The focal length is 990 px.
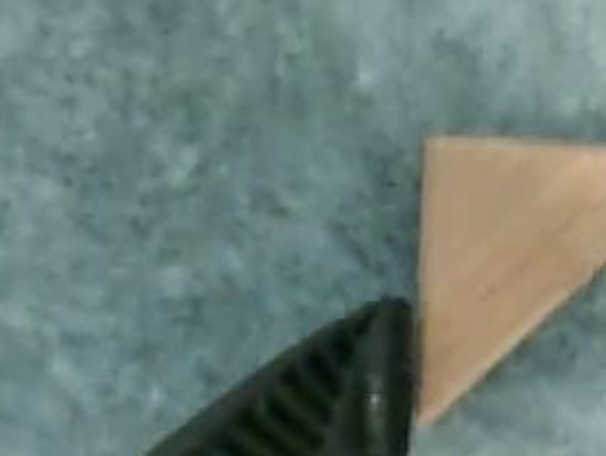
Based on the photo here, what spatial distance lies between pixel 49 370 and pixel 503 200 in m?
0.063

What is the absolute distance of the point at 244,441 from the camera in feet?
0.326

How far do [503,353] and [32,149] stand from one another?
0.067m

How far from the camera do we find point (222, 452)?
0.098m

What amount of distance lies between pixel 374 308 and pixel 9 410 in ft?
0.170

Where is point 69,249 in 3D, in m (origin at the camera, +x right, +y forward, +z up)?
(-0.030, 0.137, -0.002)

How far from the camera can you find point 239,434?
0.329 ft

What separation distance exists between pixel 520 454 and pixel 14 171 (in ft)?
0.245

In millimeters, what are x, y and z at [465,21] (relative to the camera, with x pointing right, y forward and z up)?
(21, 126, 27)

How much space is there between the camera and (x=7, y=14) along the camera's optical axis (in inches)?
5.45

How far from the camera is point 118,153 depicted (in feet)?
0.445

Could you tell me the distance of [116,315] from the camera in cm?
13.6

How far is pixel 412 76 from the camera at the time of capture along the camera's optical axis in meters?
0.127

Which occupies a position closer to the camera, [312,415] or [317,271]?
[312,415]

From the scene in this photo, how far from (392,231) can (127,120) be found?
38 mm

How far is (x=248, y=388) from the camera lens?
4.19 inches

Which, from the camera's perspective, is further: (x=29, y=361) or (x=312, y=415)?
(x=29, y=361)

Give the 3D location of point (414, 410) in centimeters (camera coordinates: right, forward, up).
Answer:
(1.4, 12.3, -2.2)

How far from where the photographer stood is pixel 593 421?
0.123 m
